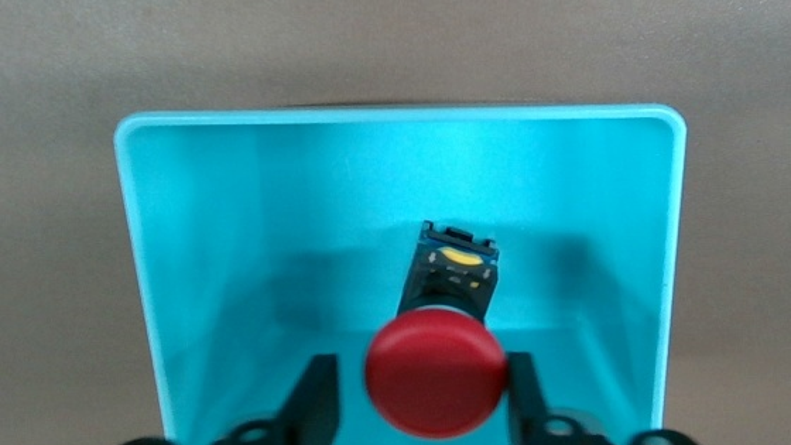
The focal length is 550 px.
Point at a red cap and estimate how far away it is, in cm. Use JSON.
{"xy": [434, 370], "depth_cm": 15.7}
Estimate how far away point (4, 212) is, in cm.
22.1
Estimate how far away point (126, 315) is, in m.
0.233
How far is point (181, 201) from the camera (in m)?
0.163
